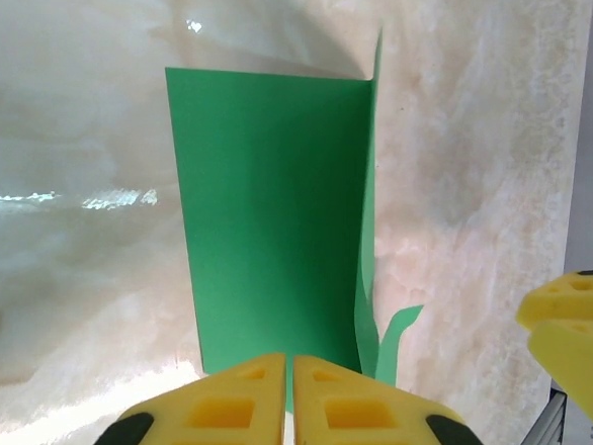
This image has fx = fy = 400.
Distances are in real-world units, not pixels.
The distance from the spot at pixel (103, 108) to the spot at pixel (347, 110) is ten centimetres.
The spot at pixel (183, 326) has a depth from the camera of thirteen centimetres.
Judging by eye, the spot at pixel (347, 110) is seventeen centimetres from the camera.
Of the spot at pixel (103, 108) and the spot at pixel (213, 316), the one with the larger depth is the spot at pixel (213, 316).
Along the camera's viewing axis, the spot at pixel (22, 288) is nine centimetres out.
